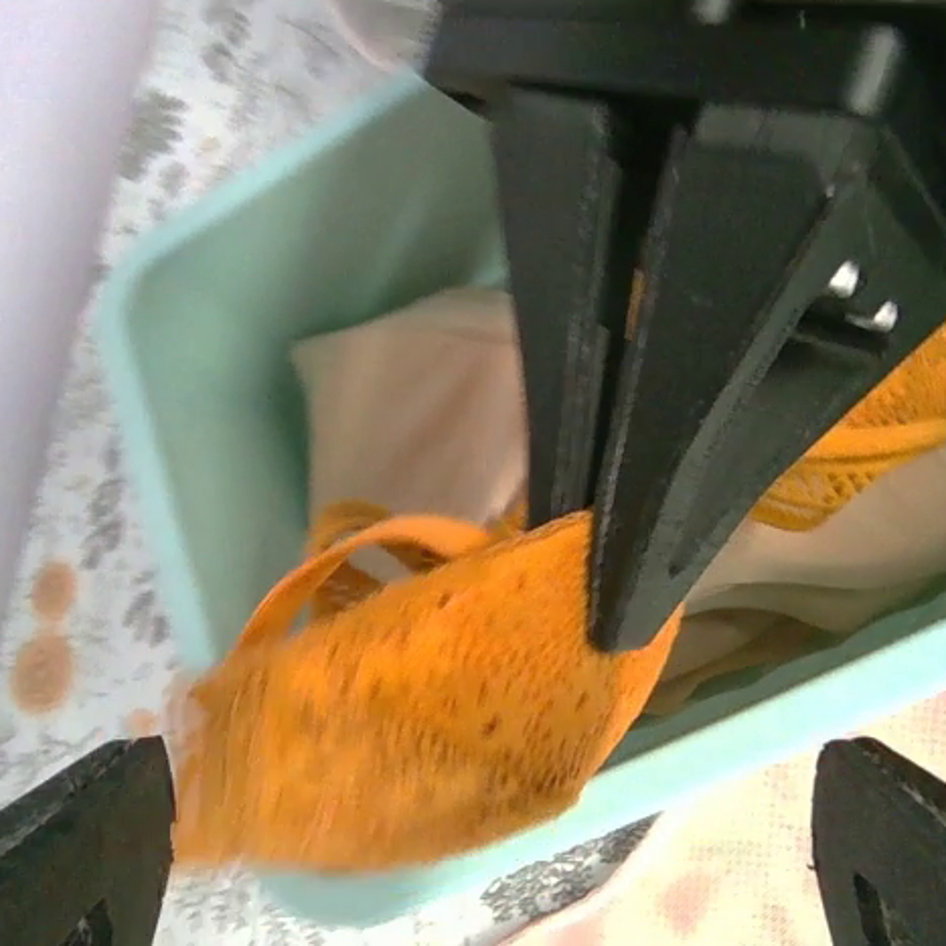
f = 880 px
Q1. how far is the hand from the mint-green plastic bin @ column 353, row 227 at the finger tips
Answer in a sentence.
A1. The mint-green plastic bin @ column 353, row 227 sits 0.246 m from the gripper's fingertips.

